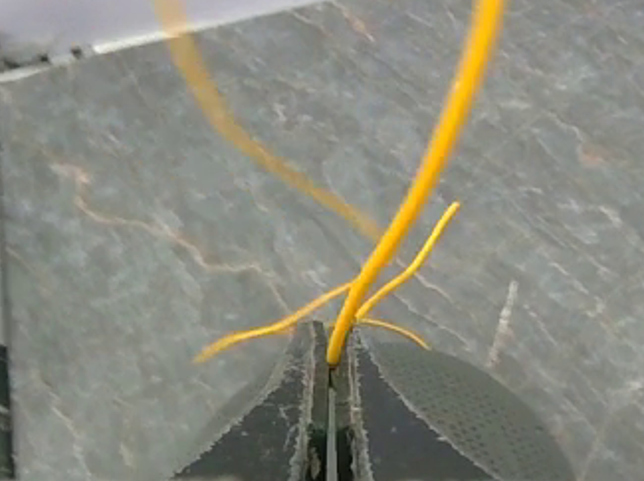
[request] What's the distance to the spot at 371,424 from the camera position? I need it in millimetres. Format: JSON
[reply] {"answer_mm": 95}
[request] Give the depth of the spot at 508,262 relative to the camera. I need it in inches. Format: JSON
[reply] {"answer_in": 20.8}
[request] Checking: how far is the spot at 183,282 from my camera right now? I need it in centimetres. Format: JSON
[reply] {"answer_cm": 53.5}
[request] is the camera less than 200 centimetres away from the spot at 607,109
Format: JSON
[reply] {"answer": true}
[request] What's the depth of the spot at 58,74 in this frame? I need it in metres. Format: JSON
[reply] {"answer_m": 0.679}
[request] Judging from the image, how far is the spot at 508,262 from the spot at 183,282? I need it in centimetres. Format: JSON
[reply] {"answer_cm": 22.3}
